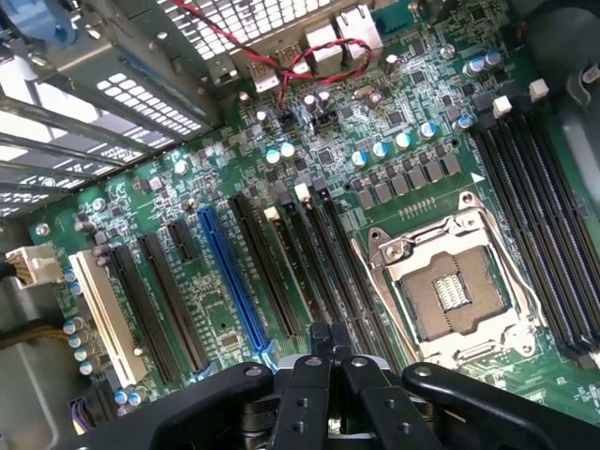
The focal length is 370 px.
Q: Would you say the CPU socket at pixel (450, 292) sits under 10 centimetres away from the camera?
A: no
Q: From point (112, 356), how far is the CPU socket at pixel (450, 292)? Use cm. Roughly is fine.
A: My estimate is 20 centimetres.
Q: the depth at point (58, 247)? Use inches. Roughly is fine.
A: 9 inches, roughly.
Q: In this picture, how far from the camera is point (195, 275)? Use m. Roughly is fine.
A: Roughly 0.23 metres.
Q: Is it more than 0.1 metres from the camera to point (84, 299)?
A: yes
